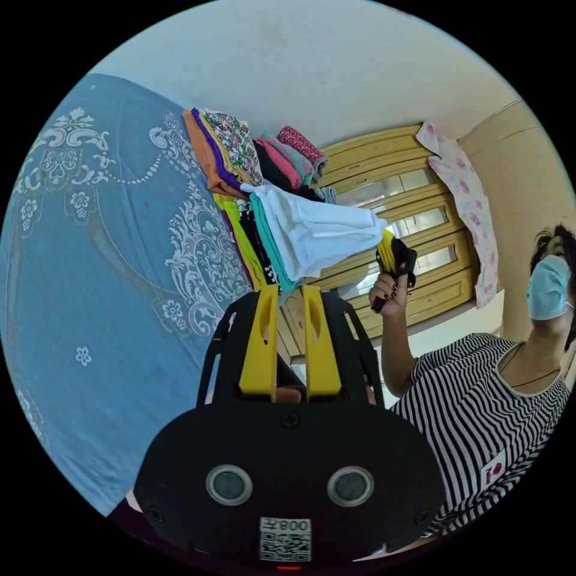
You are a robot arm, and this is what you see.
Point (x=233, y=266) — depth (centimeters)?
Point (x=233, y=266) sits about 44.3cm away.

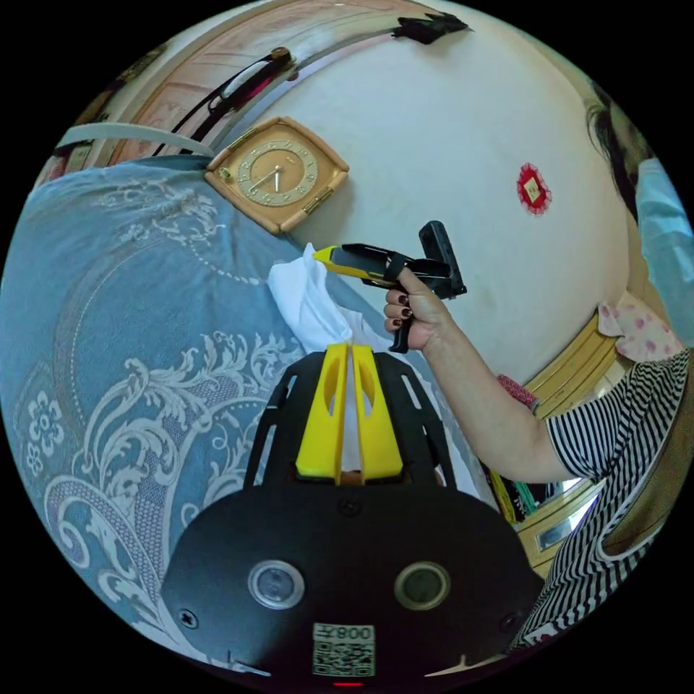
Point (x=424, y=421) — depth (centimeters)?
Point (x=424, y=421) sits about 7.6cm away.

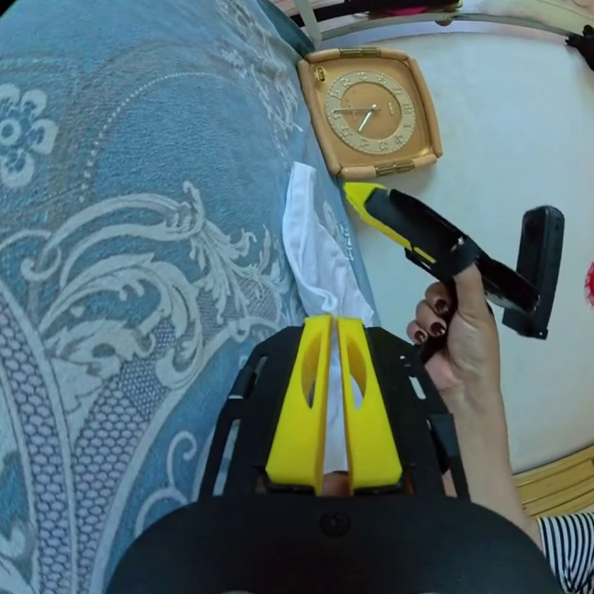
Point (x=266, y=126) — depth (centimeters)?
Point (x=266, y=126) sits about 23.4cm away.

